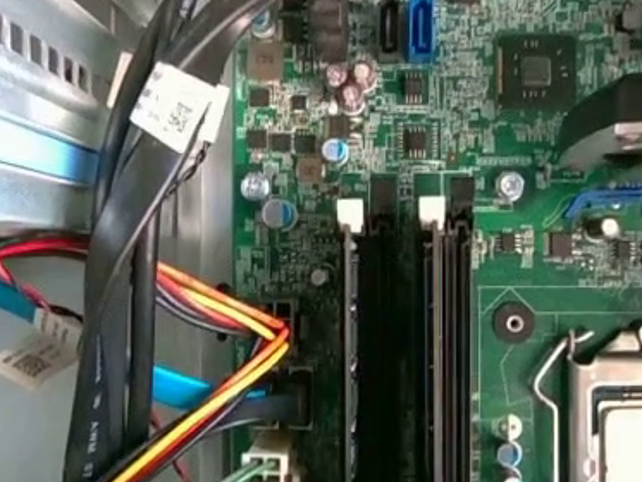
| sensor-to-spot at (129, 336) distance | 14 centimetres. |
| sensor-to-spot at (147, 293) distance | 14 centimetres. |
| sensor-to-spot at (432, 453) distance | 17 centimetres. |
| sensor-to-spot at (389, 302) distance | 18 centimetres. |
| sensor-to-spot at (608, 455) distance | 18 centimetres. |
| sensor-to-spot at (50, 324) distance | 15 centimetres. |
